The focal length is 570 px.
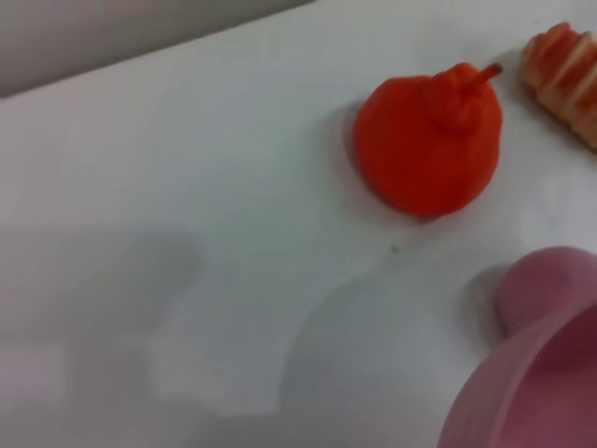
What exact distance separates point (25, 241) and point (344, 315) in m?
0.15

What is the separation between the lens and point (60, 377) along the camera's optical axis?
0.23 meters

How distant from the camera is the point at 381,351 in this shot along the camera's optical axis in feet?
0.89

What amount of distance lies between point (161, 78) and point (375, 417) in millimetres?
203

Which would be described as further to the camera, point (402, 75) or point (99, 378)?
point (402, 75)

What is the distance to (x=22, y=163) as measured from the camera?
0.27m

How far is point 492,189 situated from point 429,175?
0.07 meters

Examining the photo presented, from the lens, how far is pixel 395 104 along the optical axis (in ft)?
0.96

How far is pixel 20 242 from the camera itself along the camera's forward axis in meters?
0.25

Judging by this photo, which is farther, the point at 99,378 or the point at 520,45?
the point at 520,45

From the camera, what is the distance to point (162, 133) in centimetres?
29.2

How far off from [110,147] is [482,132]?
18.4 cm

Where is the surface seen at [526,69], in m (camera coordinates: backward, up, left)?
(-0.364, 0.100, -0.149)

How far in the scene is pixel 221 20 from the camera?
35.9 cm

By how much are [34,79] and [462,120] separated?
9.02 inches

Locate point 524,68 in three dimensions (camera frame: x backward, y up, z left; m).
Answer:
(-0.367, 0.101, -0.149)

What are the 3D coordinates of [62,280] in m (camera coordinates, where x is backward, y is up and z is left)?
(-0.247, -0.023, 0.099)

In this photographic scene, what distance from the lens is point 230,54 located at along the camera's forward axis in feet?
1.07

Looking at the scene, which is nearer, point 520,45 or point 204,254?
point 204,254

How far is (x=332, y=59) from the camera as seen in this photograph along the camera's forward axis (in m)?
0.35

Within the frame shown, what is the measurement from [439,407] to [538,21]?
0.30 meters
